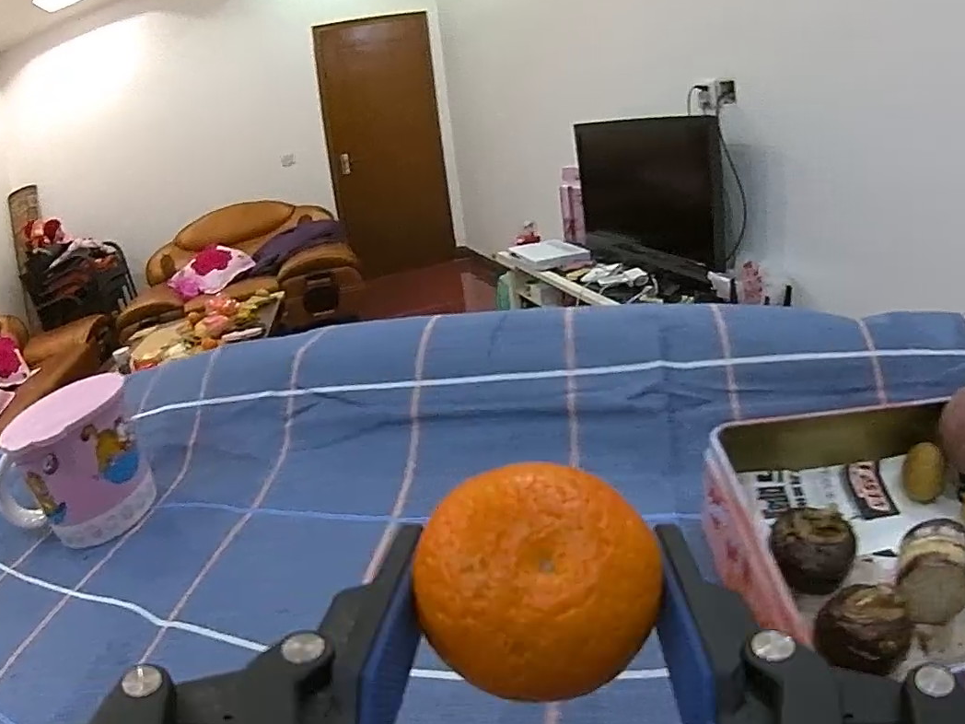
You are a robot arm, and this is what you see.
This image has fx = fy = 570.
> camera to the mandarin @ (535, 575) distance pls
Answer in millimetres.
around 89 millimeters
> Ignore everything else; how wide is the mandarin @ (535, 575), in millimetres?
around 44 millimeters
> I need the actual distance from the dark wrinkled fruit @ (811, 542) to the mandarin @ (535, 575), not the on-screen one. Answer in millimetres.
around 157 millimeters
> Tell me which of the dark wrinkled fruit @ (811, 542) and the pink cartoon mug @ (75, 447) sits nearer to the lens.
the dark wrinkled fruit
